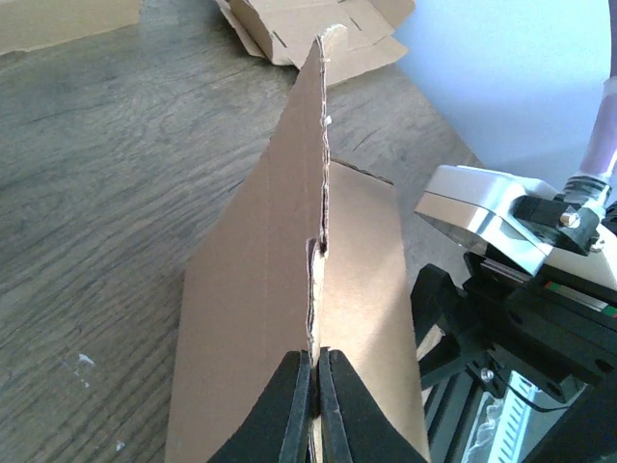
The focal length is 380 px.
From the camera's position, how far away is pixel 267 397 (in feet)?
0.223

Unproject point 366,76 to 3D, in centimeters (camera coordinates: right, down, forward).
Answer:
(8.4, -24.3, 57.8)

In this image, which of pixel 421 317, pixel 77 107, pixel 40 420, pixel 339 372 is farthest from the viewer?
pixel 77 107

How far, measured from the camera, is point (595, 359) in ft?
0.467

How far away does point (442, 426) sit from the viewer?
388mm

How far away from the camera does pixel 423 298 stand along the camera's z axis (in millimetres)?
206

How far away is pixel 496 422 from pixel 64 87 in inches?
22.21

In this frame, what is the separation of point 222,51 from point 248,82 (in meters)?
0.049

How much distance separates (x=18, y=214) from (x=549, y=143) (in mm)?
730

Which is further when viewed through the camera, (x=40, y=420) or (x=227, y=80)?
(x=227, y=80)

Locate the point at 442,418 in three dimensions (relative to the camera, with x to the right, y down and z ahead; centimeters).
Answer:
(13.6, 19.1, 39.1)

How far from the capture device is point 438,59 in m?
0.652

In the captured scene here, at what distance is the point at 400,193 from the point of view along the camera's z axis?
0.508 m

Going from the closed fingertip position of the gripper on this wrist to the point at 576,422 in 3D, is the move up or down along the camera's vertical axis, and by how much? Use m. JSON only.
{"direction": "down", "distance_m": 0.030}

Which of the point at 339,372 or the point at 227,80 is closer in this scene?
the point at 339,372

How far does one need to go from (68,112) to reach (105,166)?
59 mm

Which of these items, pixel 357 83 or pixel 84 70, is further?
pixel 357 83

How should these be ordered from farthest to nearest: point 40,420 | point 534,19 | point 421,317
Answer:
1. point 534,19
2. point 40,420
3. point 421,317

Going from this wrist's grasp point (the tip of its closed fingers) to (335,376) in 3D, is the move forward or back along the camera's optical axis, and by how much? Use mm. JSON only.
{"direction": "back", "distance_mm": 19}

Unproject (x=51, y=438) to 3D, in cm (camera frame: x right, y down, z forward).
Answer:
(-16.8, 13.1, 24.1)

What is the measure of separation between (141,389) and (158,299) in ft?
0.224

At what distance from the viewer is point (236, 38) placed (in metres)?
0.472

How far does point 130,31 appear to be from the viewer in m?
0.397

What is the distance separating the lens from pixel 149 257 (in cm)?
31.6

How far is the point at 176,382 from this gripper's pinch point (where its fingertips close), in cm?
21.0

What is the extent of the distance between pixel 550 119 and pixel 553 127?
16mm

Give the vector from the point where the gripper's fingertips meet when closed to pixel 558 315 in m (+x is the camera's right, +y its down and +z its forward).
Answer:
(0.103, -0.001, 0.062)
